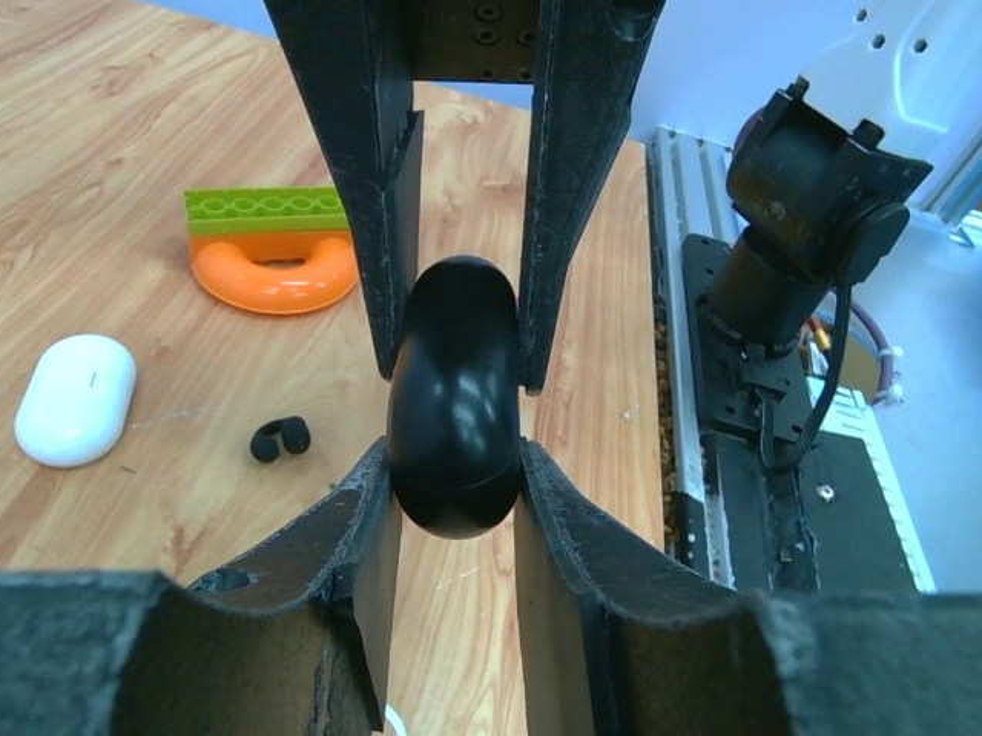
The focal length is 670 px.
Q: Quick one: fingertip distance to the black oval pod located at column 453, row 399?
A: Around 3 centimetres to the black oval pod located at column 453, row 399.
